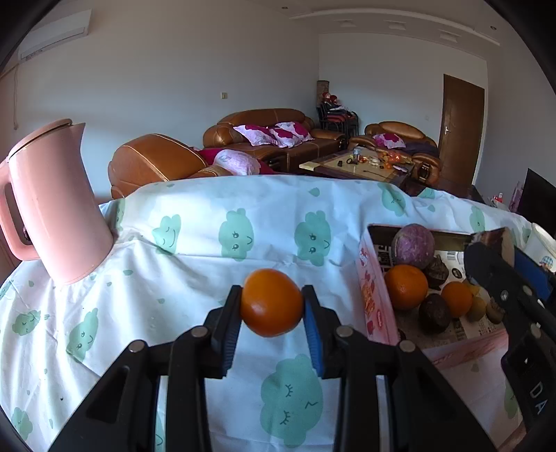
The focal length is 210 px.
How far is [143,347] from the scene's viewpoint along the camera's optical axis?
62 mm

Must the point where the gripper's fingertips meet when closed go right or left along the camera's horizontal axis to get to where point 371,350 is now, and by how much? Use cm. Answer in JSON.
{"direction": "right", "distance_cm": 3.7}

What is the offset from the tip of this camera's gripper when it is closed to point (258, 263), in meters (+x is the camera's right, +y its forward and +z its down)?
(-0.015, 0.107, -0.006)

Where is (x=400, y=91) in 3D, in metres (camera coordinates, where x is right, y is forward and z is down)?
(2.435, 2.731, -2.761)

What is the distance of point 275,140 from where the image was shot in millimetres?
2269

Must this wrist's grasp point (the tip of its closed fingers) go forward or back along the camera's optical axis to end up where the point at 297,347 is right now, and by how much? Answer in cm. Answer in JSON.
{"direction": "forward", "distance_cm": 2.2}

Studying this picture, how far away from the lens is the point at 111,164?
1.273m

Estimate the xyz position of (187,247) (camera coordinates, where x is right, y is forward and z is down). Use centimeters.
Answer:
(-10.6, 25.5, 1.2)

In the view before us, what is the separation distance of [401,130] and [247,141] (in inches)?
108.71

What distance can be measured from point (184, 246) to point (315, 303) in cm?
20.7

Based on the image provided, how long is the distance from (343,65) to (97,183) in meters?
4.652

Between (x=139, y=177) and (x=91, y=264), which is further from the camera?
(x=139, y=177)

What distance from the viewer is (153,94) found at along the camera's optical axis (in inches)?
63.17

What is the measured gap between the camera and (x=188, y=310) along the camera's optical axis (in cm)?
18.1

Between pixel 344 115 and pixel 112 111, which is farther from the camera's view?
pixel 344 115

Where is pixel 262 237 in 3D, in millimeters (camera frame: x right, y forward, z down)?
(-10, 253, 0)

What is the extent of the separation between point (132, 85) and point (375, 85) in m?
4.037

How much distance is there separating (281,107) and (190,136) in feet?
5.829

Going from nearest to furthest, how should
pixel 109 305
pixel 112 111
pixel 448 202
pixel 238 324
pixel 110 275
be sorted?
pixel 238 324, pixel 109 305, pixel 110 275, pixel 448 202, pixel 112 111

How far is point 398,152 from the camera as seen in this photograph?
8.352 feet

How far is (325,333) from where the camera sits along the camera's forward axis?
0.078 m

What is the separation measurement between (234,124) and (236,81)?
760 millimetres

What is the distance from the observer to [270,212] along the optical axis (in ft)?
0.832

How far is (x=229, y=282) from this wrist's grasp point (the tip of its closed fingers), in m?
0.095

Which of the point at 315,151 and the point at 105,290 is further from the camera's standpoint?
the point at 315,151

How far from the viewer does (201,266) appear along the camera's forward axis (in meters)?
0.236

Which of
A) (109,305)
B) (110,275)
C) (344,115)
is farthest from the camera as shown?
(344,115)
